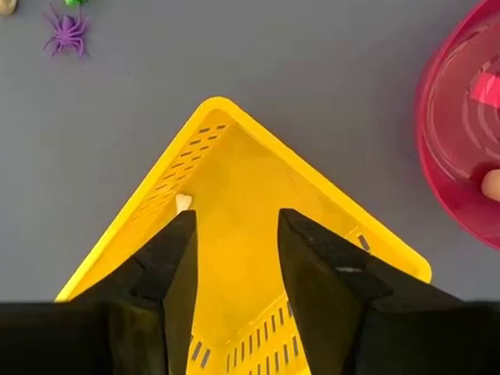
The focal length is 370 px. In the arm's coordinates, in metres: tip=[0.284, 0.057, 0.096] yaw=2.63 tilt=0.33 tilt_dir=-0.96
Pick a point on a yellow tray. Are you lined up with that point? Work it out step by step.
Yellow tray: pixel (227, 164)
Spot straight below the gripper: (273, 166)
Offset right in the picture: about -0.026 m
Offset up in the picture: about -0.001 m
Picture right, in the arm's axes = (cos(yaw), sin(yaw)) = (cos(2.63), sin(2.63)) = (-0.872, 0.490)
Picture up, in the arm's axes = (-sin(yaw), cos(yaw)) = (-0.490, -0.872)
Move = offset right * picture right + offset up * picture up = -0.026 * (-0.872, 0.490) + (-0.001) * (-0.490, -0.872) = (0.023, -0.012) m
Goal = tip + move = (0.284, 0.057) + (0.023, -0.012) = (0.307, 0.045) m
Distance to move = sqrt(0.023^2 + (-0.012)^2) = 0.026 m
Lined up (within 0.02 m)? 0.026 >= 0.02, so no
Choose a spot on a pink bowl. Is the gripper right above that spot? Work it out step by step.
Pink bowl: pixel (493, 75)
Spot straight below the gripper: (273, 166)
Offset right in the picture: about 0.095 m
Offset up in the picture: about 0.047 m
Picture right, in the arm's axes = (cos(yaw), sin(yaw)) = (cos(2.63), sin(2.63)) = (-0.872, 0.490)
Picture up, in the arm's axes = (-sin(yaw), cos(yaw)) = (-0.490, -0.872)
Move = offset right * picture right + offset up * picture up = 0.095 * (-0.872, 0.490) + 0.047 * (-0.490, -0.872) = (-0.106, 0.006) m
Goal = tip + move = (0.284, 0.057) + (-0.106, 0.006) = (0.178, 0.063) m
Distance to move = sqrt((-0.106)^2 + 0.006^2) = 0.106 m
Lined up (within 0.02 m)? 0.106 >= 0.02, so no
